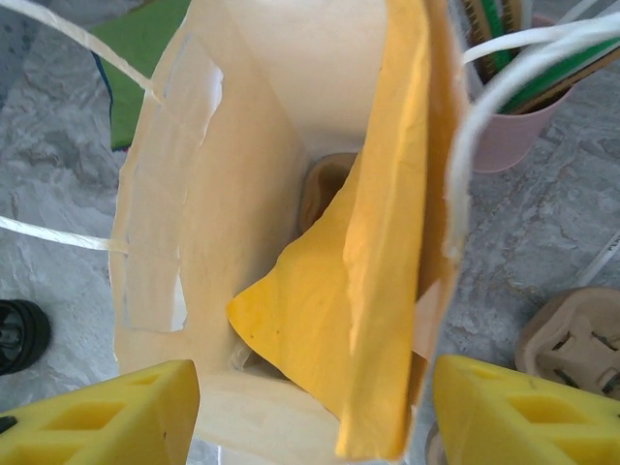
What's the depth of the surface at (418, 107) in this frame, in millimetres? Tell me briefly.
Relative to the camera, the surface at (418, 107) sits at a depth of 141 mm.

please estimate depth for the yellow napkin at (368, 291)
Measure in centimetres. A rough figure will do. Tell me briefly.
Seen from the camera, the yellow napkin at (368, 291) lies at a depth of 13 cm.

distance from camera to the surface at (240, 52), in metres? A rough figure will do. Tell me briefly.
The surface at (240, 52) lies at roughly 0.23 m from the camera.

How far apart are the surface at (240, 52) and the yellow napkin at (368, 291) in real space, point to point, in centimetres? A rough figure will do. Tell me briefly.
As the crow flies, the surface at (240, 52) to the yellow napkin at (368, 291) is 18 cm.

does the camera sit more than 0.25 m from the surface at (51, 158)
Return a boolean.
true

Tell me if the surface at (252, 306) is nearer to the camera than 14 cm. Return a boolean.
false

